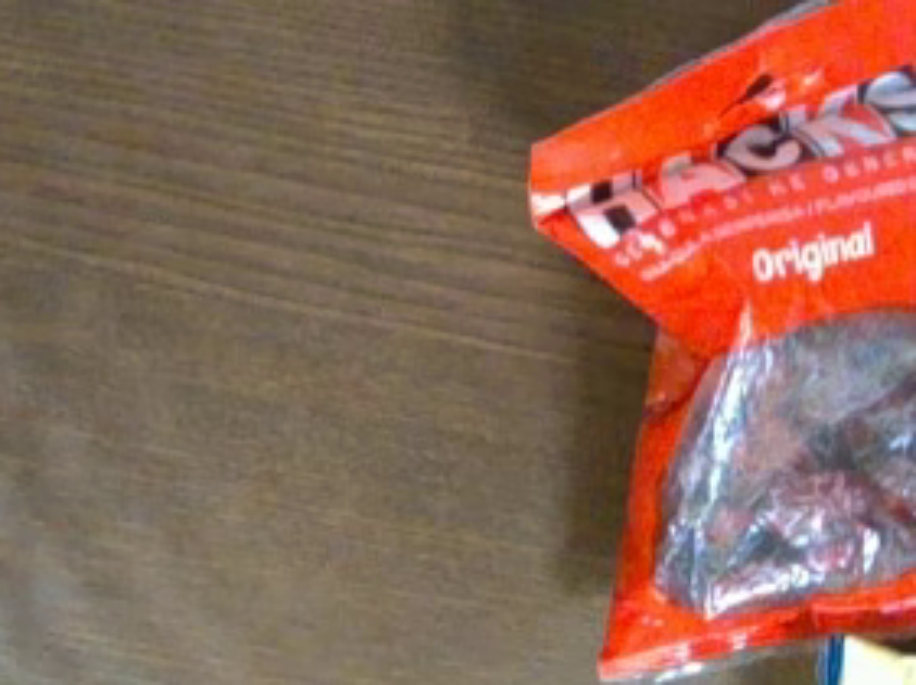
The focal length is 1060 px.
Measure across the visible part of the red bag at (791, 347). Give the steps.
True size ≈ 14.1 cm
Opposite edges: (745, 41), (834, 631)
Size in the image = √((834 − 745)² + (631 − 41)²) = 597 px
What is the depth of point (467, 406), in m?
0.286
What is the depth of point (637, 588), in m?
0.258
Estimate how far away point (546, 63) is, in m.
0.274
